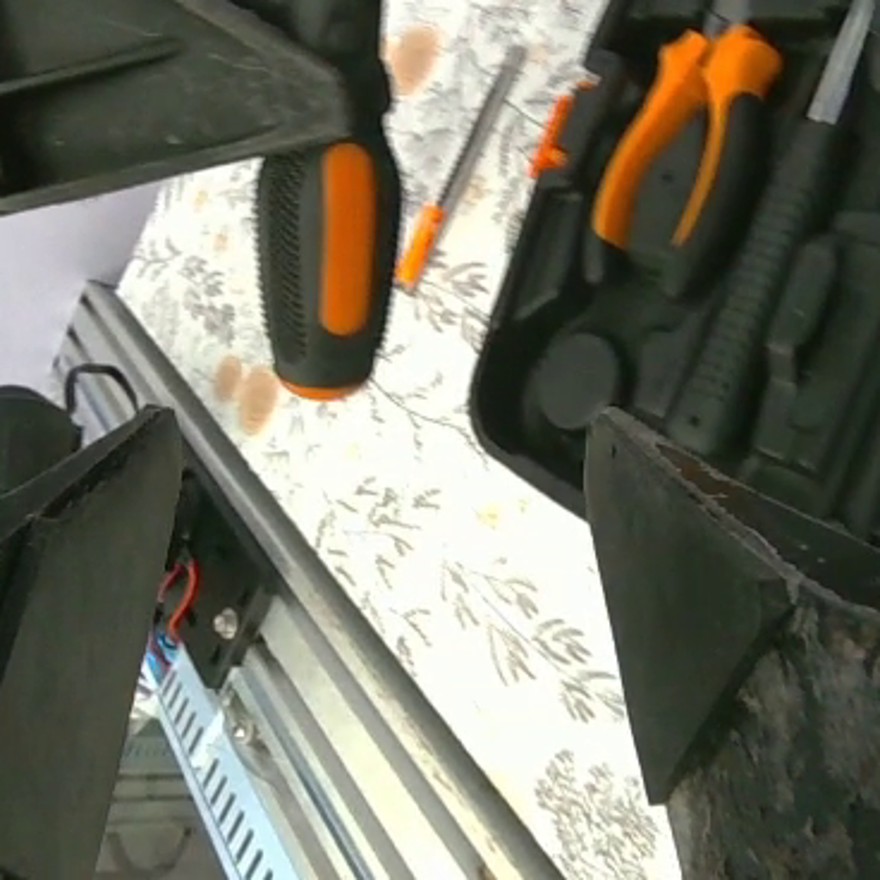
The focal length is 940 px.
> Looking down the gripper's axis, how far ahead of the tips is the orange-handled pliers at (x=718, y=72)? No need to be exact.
17cm.
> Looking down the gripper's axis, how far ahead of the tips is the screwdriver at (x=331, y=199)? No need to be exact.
6cm.
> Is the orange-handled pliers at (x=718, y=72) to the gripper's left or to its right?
Right.
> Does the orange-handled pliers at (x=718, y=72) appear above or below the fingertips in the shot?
Above.
